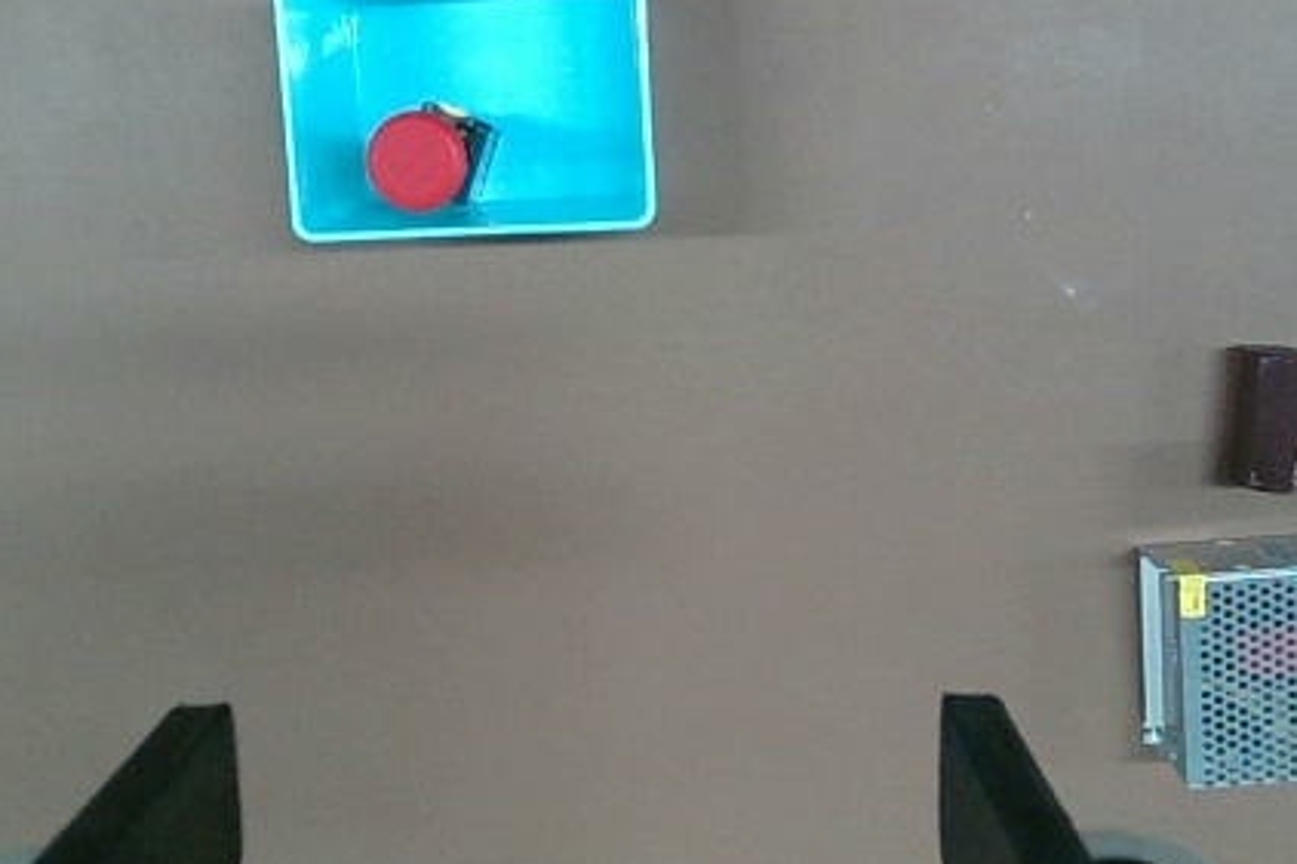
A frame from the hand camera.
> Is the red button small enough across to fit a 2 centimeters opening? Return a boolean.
False
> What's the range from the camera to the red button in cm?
46.3 centimeters.
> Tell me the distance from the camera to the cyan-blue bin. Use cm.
53.3 centimeters.
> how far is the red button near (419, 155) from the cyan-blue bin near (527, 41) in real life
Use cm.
9.6 centimeters.
